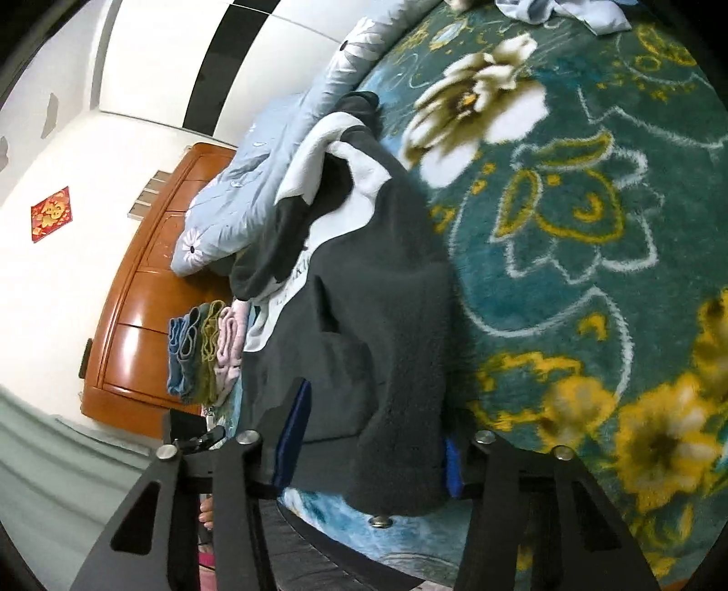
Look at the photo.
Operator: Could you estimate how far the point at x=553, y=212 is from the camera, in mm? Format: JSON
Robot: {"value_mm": 93}
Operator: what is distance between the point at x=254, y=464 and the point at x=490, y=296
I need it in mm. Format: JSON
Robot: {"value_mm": 113}
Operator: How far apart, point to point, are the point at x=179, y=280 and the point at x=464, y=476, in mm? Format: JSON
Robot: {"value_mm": 1275}
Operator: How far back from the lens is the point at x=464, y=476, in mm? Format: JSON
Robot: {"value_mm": 62}
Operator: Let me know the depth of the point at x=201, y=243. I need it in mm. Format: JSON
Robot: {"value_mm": 903}
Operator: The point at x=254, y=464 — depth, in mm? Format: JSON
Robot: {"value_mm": 66}
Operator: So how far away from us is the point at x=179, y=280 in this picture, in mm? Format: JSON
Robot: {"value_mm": 1018}
